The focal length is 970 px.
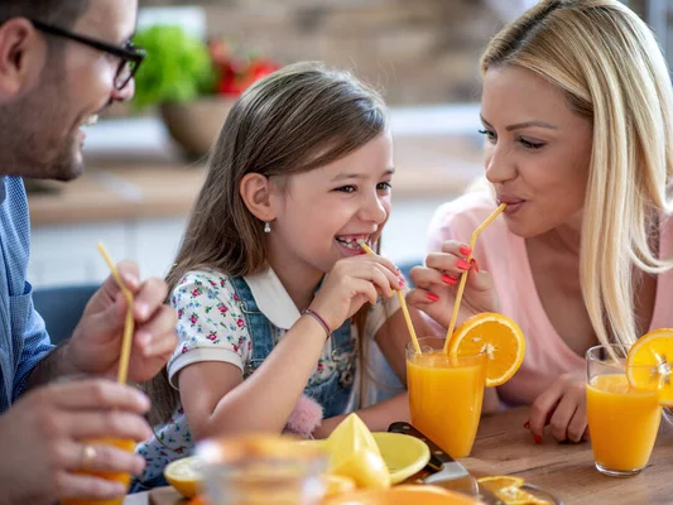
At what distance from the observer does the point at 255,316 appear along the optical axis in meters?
1.67

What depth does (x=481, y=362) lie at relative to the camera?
1378mm

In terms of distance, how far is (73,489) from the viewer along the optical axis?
3.36ft

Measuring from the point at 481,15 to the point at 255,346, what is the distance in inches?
110

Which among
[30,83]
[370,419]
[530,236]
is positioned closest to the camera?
[30,83]

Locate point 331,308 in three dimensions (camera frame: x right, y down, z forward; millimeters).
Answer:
(-8, 86, 1486)

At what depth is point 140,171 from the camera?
3323 millimetres

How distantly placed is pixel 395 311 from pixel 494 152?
35 cm

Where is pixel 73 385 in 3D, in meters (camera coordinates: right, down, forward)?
(-0.28, 0.14, 1.02)

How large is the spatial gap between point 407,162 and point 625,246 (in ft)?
5.69

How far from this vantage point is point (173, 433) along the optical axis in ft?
5.48

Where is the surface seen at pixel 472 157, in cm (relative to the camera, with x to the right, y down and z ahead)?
(49, -34, 348)

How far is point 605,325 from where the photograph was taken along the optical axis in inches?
70.3

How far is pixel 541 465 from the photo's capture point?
52.2 inches

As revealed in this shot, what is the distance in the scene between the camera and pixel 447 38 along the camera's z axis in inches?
161

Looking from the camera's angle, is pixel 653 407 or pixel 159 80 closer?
pixel 653 407

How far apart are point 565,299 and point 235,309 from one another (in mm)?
661

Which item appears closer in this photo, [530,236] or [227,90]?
[530,236]

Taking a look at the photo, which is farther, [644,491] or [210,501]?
[644,491]

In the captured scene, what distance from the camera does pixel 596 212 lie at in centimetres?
169

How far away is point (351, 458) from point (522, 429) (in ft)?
1.55

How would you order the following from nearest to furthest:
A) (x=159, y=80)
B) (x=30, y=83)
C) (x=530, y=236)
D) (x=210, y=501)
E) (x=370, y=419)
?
1. (x=210, y=501)
2. (x=30, y=83)
3. (x=370, y=419)
4. (x=530, y=236)
5. (x=159, y=80)

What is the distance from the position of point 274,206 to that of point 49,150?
524 mm
